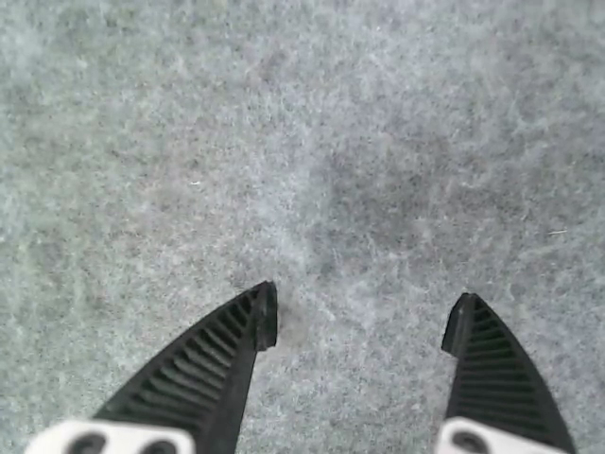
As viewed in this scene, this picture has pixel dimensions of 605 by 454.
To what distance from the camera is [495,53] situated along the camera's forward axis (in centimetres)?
14.4

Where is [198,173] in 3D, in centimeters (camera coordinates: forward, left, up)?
(15.8, 4.2, 2.0)

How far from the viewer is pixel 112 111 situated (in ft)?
0.513

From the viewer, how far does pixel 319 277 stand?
161mm

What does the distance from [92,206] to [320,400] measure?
11.6 cm

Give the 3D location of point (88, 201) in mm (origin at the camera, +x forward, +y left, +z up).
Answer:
(162, 85, 10)

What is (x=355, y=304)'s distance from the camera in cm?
16.1

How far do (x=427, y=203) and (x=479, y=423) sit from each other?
0.295 feet

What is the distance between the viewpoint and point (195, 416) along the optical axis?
79 millimetres

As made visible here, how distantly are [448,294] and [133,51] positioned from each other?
0.472ft

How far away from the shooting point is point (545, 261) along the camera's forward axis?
15.4 cm

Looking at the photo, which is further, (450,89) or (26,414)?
(26,414)

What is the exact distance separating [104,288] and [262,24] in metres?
0.116

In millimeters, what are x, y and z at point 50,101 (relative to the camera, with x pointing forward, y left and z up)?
(157, 96, 46)

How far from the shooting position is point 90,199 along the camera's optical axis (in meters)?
0.162

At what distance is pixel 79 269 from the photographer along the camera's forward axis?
16.7 cm

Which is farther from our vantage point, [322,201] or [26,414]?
[26,414]

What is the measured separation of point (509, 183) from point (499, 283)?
3.6 centimetres

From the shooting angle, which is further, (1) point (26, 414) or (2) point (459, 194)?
(1) point (26, 414)

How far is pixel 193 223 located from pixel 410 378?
10.2 cm

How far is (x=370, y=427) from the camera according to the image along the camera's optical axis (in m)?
0.169
